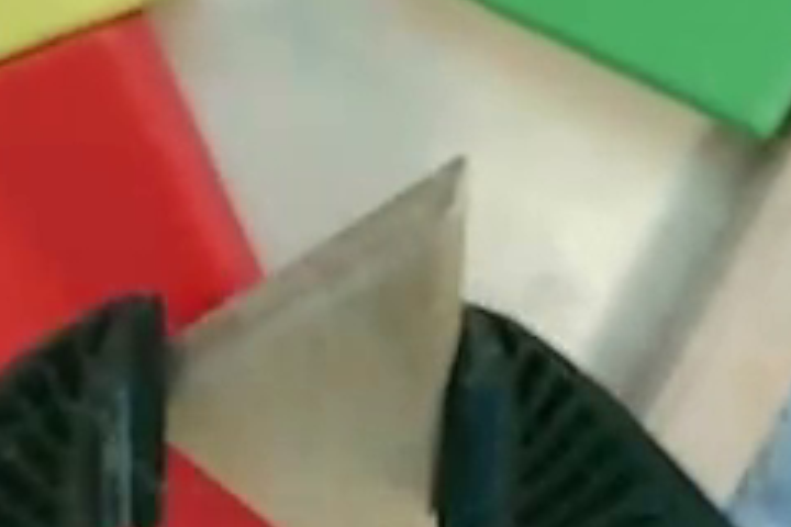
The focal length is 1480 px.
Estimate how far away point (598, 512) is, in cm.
9.7
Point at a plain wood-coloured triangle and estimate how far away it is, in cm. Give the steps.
Pixel: (308, 400)
Edges: (180, 383), (440, 401)
Apparent size = sqrt((440 - 180)**2 + (401 - 383)**2) = 261 px
True size ~ 2.1 cm
Depth = focal length * true size / apparent size = 1480 * 2.1 / 261 = 11.9 cm
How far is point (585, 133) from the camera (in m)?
0.125
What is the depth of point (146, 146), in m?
0.123
